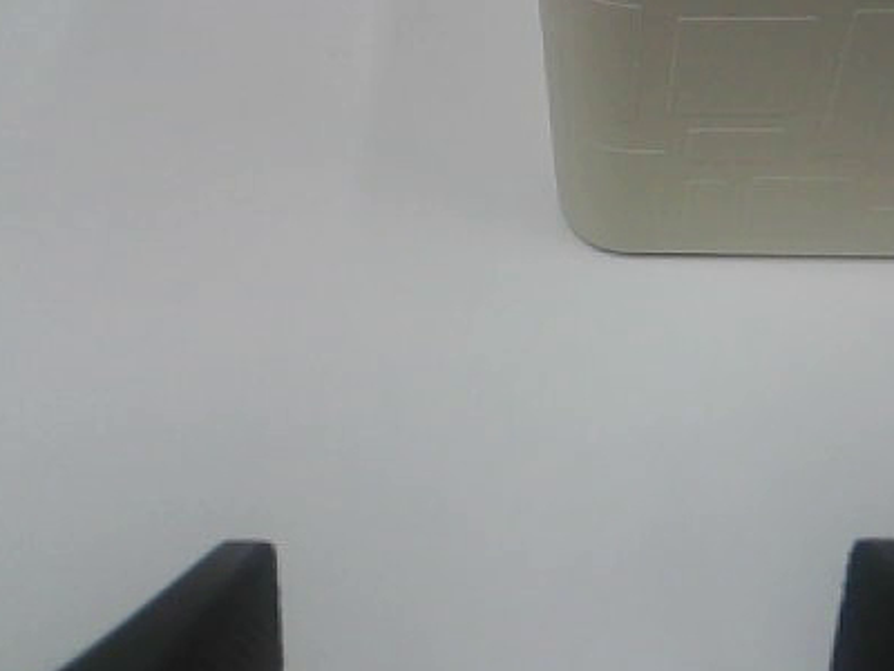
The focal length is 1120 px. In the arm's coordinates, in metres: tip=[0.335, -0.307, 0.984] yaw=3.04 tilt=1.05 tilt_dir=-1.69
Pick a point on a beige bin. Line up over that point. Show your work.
Beige bin: at (872, 57)
Spot straight below the gripper: below the picture
Gap right in the picture ≈ 0.114 m
Gap up in the picture ≈ 0.256 m
Picture right, in the arm's axes = (cos(yaw), sin(yaw)) = (cos(3.04), sin(3.04)) = (-0.995, 0.101)
Picture up, in the arm's axes = (-sin(yaw), cos(yaw)) = (-0.101, -0.995)
Move = gap right · picture right + gap up · picture up = 0.114 · (-0.995, 0.101) + 0.256 · (-0.101, -0.995) = (-0.139, -0.243) m
Goal = tip + move = (0.335, -0.307) + (-0.139, -0.243) = (0.196, -0.550) m
Length of the move = √((-0.139)² + (-0.243)²) = 0.280 m
Lined up before moving (within 0.02 m)? 0.280 ≥ 0.02, so no
